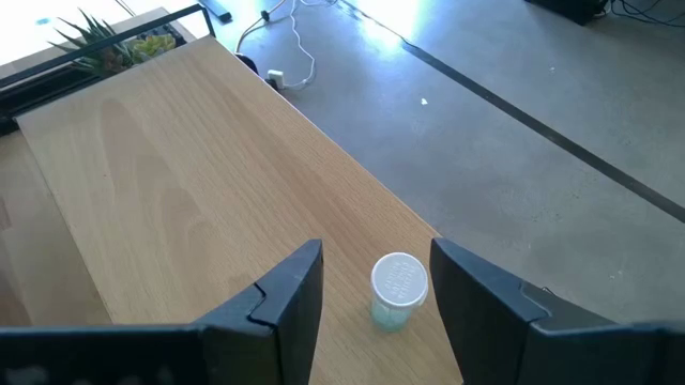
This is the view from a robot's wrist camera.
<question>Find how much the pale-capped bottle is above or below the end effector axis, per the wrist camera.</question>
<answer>down: 4.1 centimeters</answer>
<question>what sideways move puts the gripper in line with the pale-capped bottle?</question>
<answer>right: 1.2 centimeters</answer>
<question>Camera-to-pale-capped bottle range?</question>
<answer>around 15.8 centimeters</answer>
